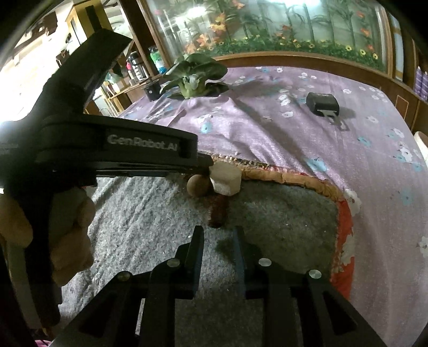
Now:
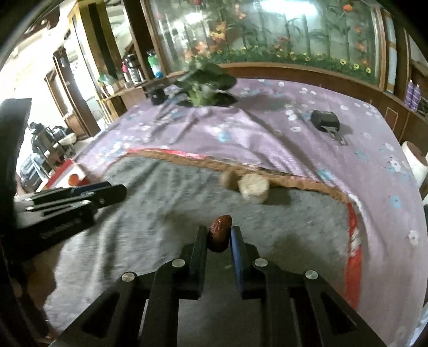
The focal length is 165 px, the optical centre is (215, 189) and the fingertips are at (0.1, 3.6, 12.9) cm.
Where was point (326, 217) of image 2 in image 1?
[310, 218]
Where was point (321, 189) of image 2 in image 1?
[306, 182]
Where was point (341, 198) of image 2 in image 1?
[333, 195]
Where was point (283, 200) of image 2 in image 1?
[258, 196]
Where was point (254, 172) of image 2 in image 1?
[229, 164]
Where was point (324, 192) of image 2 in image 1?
[309, 186]
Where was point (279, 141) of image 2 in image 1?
[260, 128]
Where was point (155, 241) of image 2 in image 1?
[125, 237]
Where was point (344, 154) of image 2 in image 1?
[344, 141]
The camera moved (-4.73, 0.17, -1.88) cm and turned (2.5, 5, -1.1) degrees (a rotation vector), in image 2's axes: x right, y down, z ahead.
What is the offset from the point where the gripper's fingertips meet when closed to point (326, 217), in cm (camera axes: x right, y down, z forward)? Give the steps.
Match in image 1: (310, 218)
Lens distortion: too large to triangulate
Depth ≈ 13.6 cm
Right of the camera ≈ 11.0 cm
Down from the camera ≈ 2.7 cm
From the fingertips = (right, down, depth) - fingertips = (11.0, 2.7, 13.6) - (0.1, 3.6, 12.9) = (10.9, -0.9, 0.7) cm
Is that point where the fingertips would close? no
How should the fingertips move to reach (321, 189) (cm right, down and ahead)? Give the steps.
Match in image 1: (306, 182)
Lens distortion: too large to triangulate
Depth ≈ 15.0 cm
Right of the camera ≈ 11.3 cm
Down from the camera ≈ -0.1 cm
From the fingertips = (right, down, depth) - fingertips = (11.3, -0.1, 15.0) - (0.1, 3.6, 12.9) = (11.2, -3.7, 2.1) cm
Is that point where the fingertips would close? no
